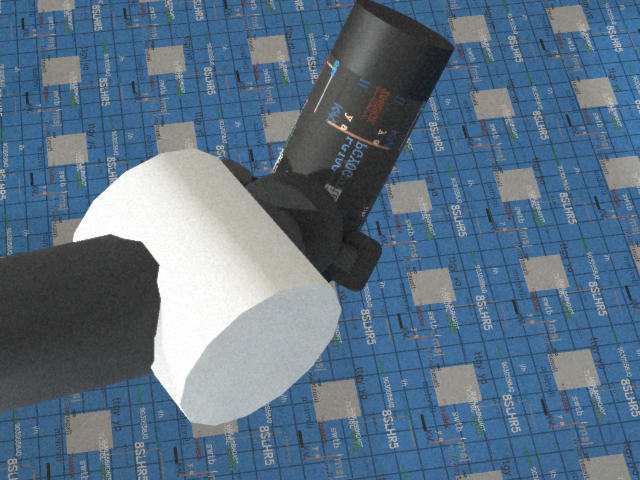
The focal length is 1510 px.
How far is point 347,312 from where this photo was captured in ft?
7.326

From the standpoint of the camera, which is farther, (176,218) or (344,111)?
(344,111)

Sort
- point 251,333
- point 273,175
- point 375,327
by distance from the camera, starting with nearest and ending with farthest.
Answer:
point 251,333 < point 273,175 < point 375,327

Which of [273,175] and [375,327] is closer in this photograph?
[273,175]

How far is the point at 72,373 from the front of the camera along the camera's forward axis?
0.798 m

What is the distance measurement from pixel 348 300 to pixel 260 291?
1.458 meters

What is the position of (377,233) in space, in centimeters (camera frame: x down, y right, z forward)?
(-1.0, 8.9, 232.3)

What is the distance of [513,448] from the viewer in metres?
2.099

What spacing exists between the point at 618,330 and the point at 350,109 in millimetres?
1292

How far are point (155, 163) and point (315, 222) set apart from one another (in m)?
0.164

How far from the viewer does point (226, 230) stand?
32.11 inches

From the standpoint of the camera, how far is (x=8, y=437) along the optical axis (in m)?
2.095

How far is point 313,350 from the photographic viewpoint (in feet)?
2.829

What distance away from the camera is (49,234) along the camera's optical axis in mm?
2311

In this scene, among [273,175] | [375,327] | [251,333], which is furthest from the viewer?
[375,327]

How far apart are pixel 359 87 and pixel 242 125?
4.746 feet

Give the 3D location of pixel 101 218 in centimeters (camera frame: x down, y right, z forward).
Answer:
(-1.2, -12.1, 83.6)

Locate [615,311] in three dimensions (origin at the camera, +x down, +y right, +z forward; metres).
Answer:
(0.106, 0.440, 2.243)

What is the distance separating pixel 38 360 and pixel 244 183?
286 mm

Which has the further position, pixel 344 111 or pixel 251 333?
pixel 344 111

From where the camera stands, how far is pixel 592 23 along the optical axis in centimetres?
260.9

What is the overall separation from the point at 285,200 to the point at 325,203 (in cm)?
2.9

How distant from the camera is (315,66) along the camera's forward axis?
99.82 inches
